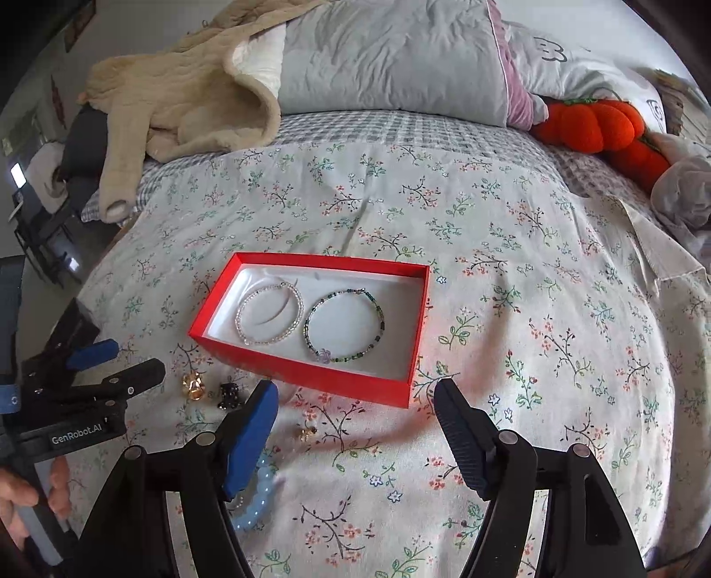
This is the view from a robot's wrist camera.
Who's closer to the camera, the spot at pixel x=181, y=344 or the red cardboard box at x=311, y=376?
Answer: red cardboard box at x=311, y=376
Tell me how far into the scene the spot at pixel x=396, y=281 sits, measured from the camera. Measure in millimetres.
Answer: 205
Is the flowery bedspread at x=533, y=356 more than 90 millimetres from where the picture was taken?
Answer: Yes
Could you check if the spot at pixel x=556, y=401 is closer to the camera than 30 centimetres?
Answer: Yes
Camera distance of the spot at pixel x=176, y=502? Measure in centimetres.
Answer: 15.4
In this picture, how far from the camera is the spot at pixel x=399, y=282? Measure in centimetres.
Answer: 20.4
